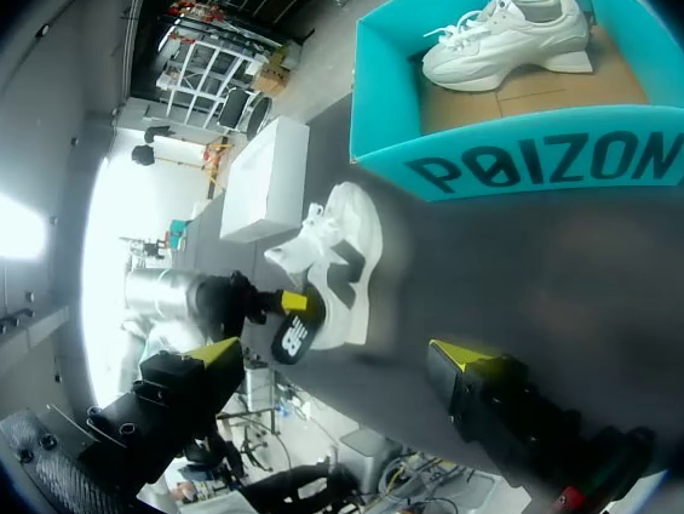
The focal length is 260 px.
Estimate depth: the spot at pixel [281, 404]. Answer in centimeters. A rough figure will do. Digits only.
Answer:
199
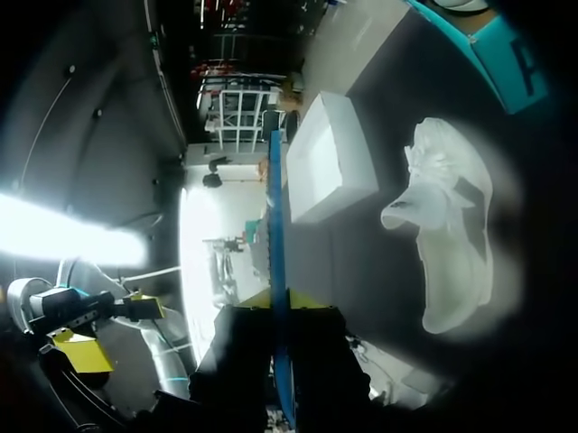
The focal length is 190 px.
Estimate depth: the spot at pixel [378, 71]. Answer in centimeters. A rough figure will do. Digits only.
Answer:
30
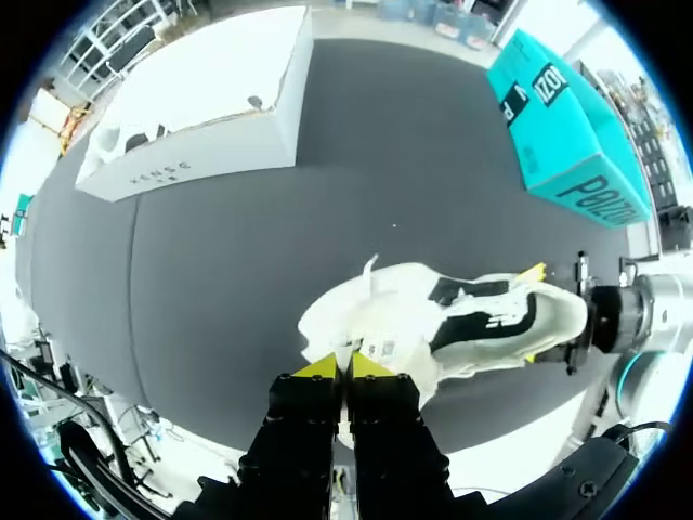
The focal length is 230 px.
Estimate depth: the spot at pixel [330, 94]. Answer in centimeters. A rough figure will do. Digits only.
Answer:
26
